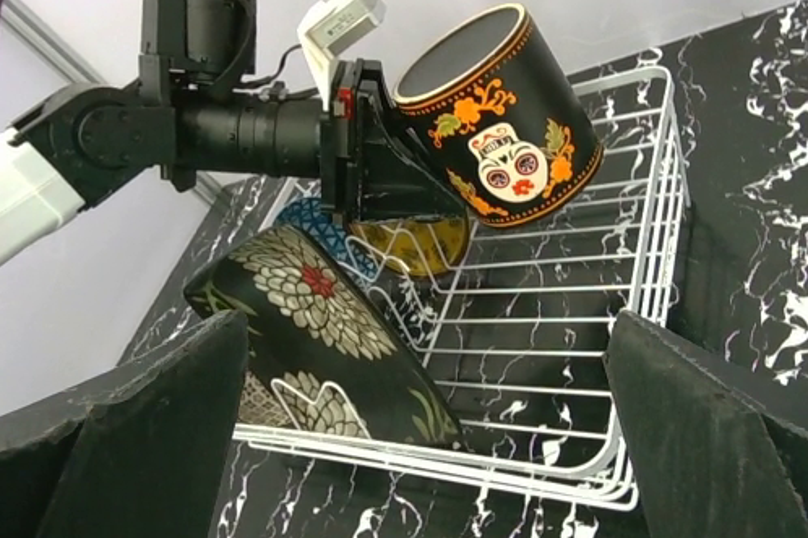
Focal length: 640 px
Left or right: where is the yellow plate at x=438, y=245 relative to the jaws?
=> right
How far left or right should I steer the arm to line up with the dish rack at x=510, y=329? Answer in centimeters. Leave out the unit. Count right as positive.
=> 7.1
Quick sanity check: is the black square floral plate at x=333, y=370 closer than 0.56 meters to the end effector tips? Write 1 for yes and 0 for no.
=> 1
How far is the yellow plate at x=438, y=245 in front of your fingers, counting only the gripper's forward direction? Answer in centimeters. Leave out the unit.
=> 29.8
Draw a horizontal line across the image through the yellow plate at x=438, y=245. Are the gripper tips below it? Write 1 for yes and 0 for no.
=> 1
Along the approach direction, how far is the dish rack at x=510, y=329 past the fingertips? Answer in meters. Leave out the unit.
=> 0.208
